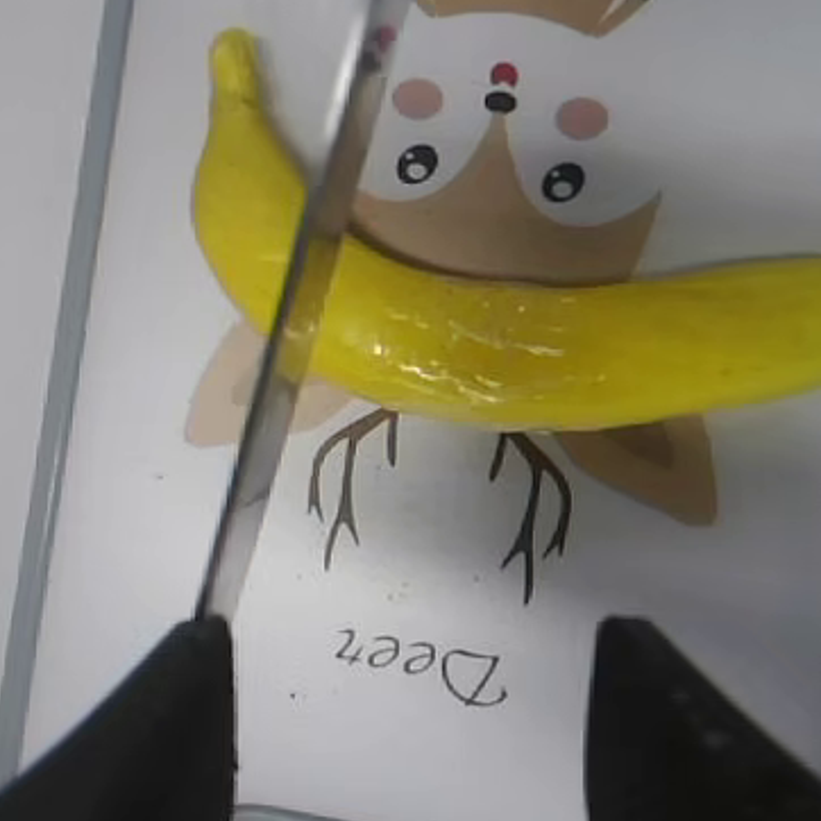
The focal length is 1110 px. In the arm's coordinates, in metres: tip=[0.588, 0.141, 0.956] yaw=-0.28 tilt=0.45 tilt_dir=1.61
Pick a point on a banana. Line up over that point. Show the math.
Banana: at (495, 354)
Going straight down, the gripper lands at: (496, 570)
Error right in the picture: about 0.002 m
Error up in the picture: about 0.052 m
Picture right, in the arm's axes = (cos(yaw), sin(yaw)) = (cos(-0.28), sin(-0.28)) = (0.961, -0.276)
Picture up, in the arm's axes = (-sin(yaw), cos(yaw)) = (0.276, 0.961)
Move = error right * picture right + error up * picture up = 0.002 * (0.961, -0.276) + 0.052 * (0.276, 0.961) = (0.016, 0.049) m
Target = tip + move = (0.588, 0.141) + (0.016, 0.049) = (0.604, 0.190) m
Distance to move = sqrt(0.016^2 + 0.049^2) = 0.052 m
Already lined up (within 0.02 m)? 0.052 >= 0.02, so no
